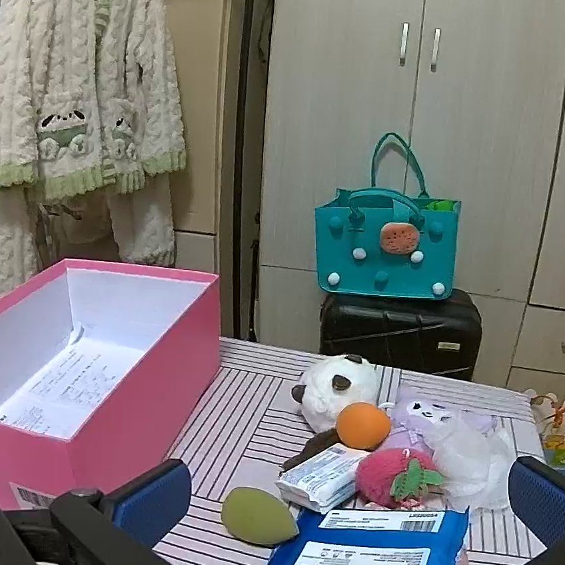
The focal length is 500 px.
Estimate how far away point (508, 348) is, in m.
1.297
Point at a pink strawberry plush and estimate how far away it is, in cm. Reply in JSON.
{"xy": [400, 476], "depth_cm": 36.1}
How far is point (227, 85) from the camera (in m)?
1.191
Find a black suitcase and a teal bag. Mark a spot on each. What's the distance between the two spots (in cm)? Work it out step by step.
Black suitcase: at (400, 333), depth ≈ 106.3 cm
Teal bag: at (387, 250), depth ≈ 101.3 cm
Gap in the image plane ≈ 17.3 cm
Depth gap = 106.3 - 101.3 = 5.0 cm
Total distance = √(gap in the image plane² + depth gap²) = √(17.3² + 5.0²) = 18.0 cm
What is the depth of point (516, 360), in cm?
131.1
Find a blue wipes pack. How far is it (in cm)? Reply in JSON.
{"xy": [370, 556], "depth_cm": 30.5}
